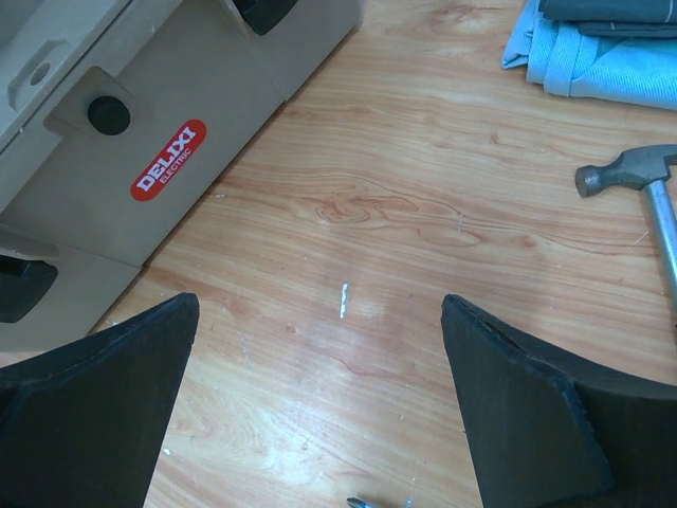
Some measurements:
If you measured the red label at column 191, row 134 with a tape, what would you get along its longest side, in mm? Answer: Approx. 78 millimeters.
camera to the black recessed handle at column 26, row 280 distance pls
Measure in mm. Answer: Approx. 262 millimeters.
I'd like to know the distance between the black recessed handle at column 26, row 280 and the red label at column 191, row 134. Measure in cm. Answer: Approx. 15.1 centimeters.
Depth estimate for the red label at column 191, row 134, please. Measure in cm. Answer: Approx. 31.8 centimeters.
